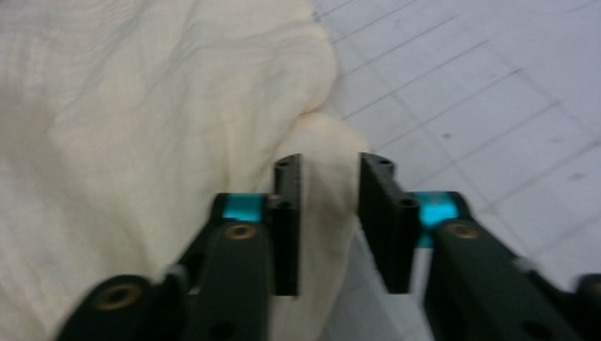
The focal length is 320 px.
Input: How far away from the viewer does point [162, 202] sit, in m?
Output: roughly 0.12 meters
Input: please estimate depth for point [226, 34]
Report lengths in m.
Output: roughly 0.16 meters
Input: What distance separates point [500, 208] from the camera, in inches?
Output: roughly 4 inches
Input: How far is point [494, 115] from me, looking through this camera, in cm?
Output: roughly 12 centimeters
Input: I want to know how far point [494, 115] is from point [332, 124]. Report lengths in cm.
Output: roughly 6 centimeters
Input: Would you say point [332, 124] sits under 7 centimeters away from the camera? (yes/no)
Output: no
